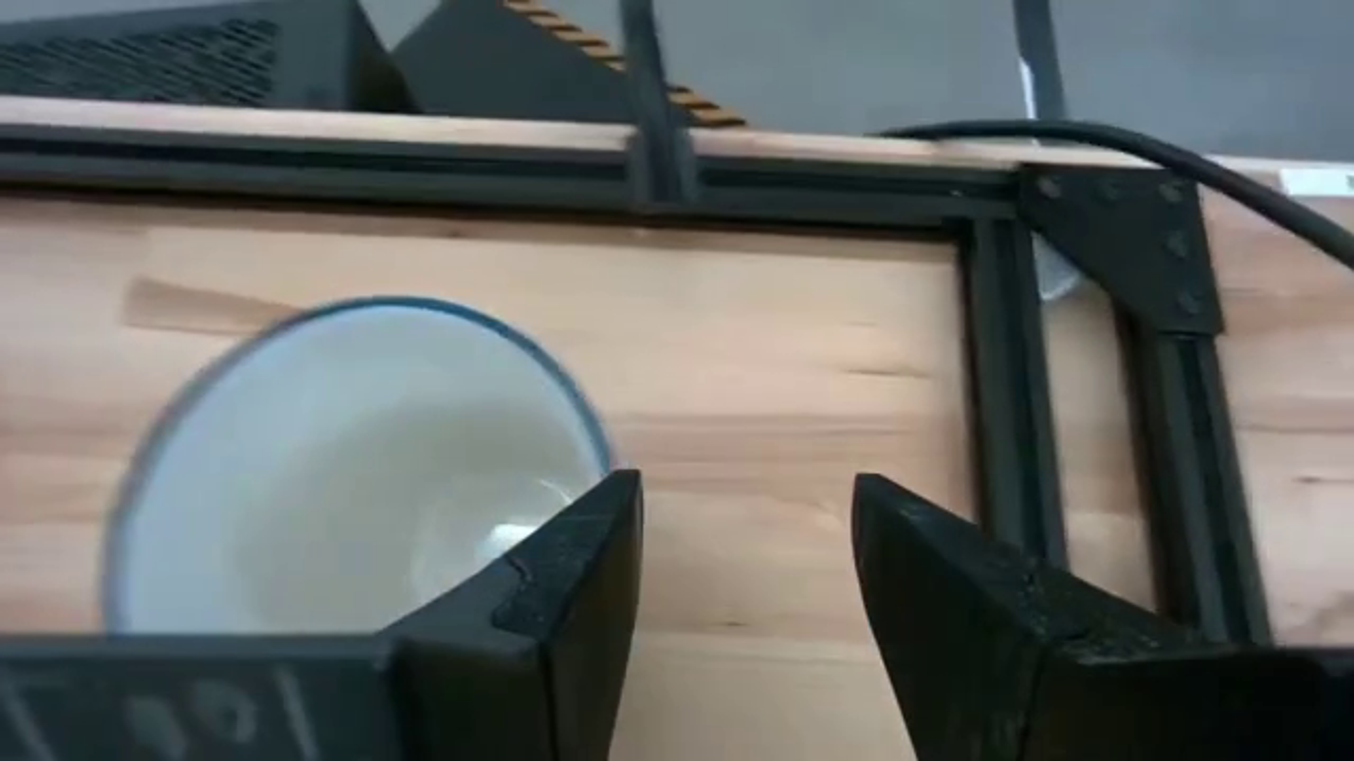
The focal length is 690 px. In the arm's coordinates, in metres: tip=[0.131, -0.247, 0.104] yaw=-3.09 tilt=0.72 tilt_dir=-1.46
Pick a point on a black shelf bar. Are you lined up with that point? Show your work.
Black shelf bar: pixel (1211, 588)
Spot straight below the gripper: (731, 567)
Gap right in the image ≈ 0.129 m
Gap up in the image ≈ -0.007 m
Image right, in the arm's axes = (cos(yaw), sin(yaw)) = (cos(-3.09), sin(-3.09)) = (-0.999, -0.052)
Image up, in the arm's axes = (-sin(yaw), cos(yaw)) = (0.052, -0.999)
Move = gap right × image right + gap up × image up = 0.129 × (-0.999, -0.052) + (-0.007) × (0.052, -0.999) = (-0.129, 0.000) m
New position = tip + move = (0.131, -0.247) + (-0.129, 0.000) = (0.002, -0.247) m
Length of the move = √((-0.129)² + 0.000²) = 0.129 m
Lined up (within 0.02 m)? 0.129 ≥ 0.02, so no
